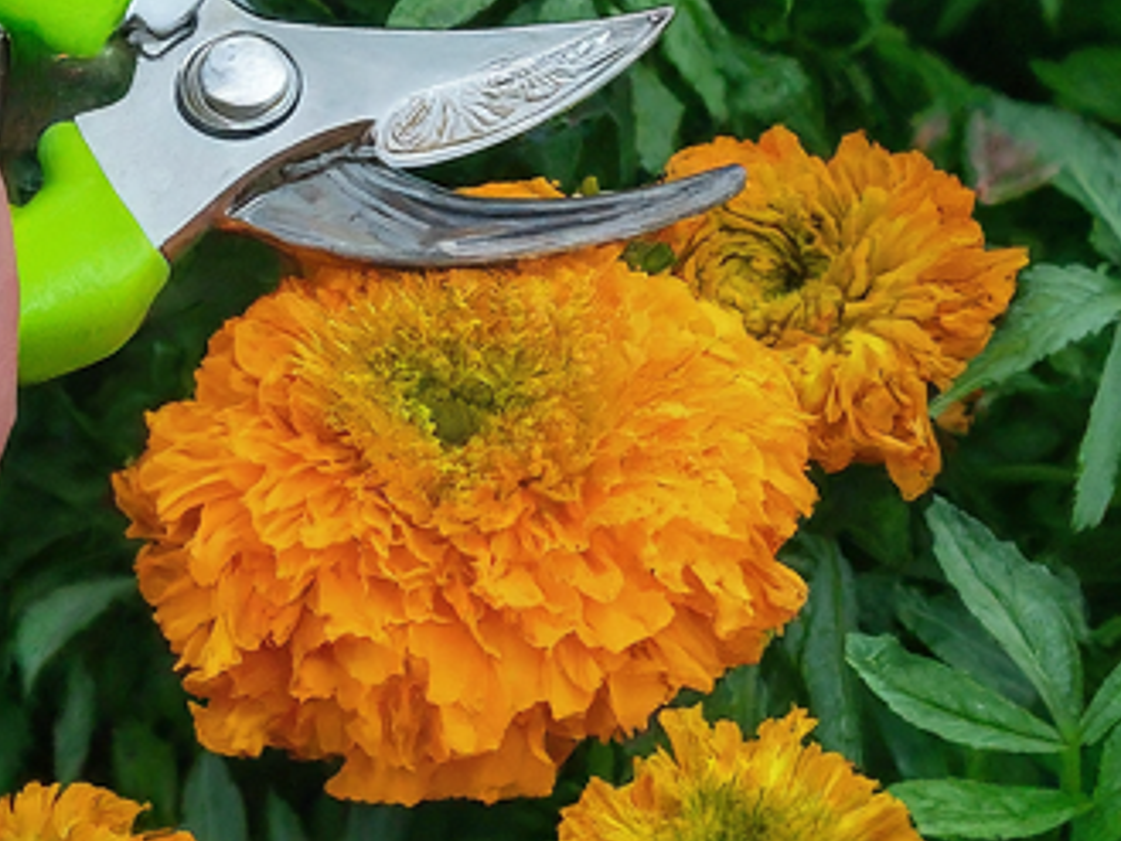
<question>I'm curious how wide the yellow flower center at pixel <465, 386> is. Answer in millimetres.</question>
<answer>35</answer>
<question>I'm curious how wide the pivot bolt is. Answer in millimetres.</question>
<answer>14</answer>
<question>I'm curious how wide the orange marigold flower at pixel <465, 519> is. Answer in millimetres.</question>
<answer>77</answer>
<question>Based on this photo, what's the distance between the orange marigold flower at pixel <465, 519> and the metal blade at pixel <458, 223>? Answer in millimetres.</question>
<answer>37</answer>
<question>wondering how long the metal blade at pixel <458, 223> is
Answer in millimetres.</question>
<answer>62</answer>
